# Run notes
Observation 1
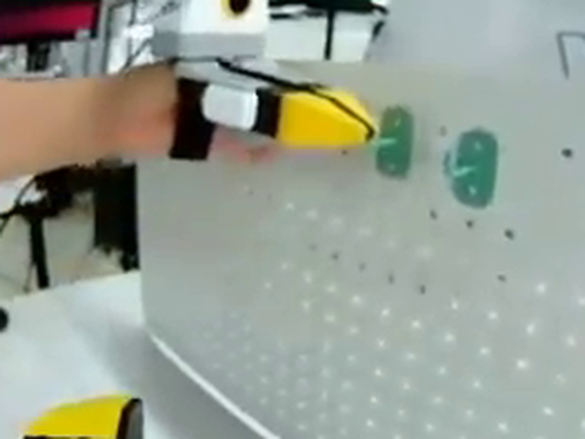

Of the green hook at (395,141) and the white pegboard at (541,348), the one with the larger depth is the green hook.
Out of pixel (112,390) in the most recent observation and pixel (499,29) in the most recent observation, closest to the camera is pixel (112,390) in the most recent observation.
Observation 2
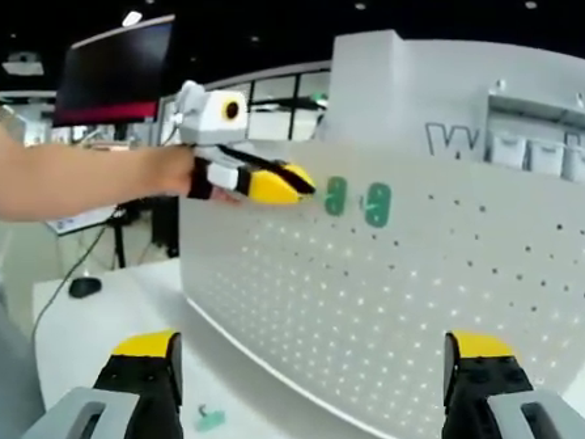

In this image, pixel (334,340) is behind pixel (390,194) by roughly 0.068 m.
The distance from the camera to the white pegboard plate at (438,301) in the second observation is 0.235 m.
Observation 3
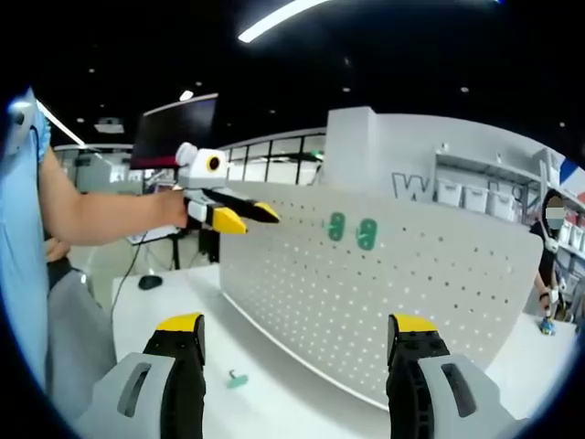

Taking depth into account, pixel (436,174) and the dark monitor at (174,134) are 2.635 m apart.
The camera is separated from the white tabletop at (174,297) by 0.496 m.
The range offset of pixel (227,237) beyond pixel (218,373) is 0.257 m.
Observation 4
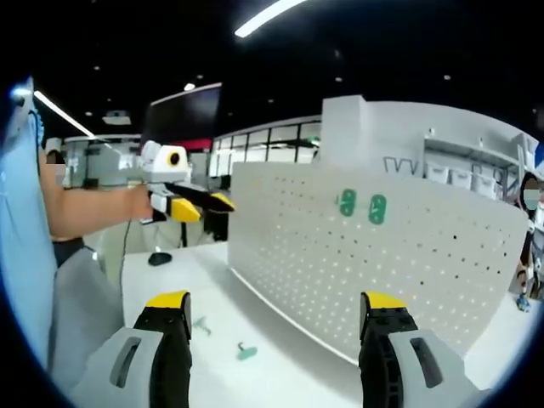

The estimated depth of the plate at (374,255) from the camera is 0.241 m.
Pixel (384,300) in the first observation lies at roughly 0.321 m from the camera.
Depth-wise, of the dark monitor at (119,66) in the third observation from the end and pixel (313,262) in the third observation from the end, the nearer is pixel (313,262) in the third observation from the end.
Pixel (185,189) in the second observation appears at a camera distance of 0.334 m.
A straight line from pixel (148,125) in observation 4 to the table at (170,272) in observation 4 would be 0.872 m long.
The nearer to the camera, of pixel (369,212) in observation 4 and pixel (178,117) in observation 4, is pixel (369,212) in observation 4.
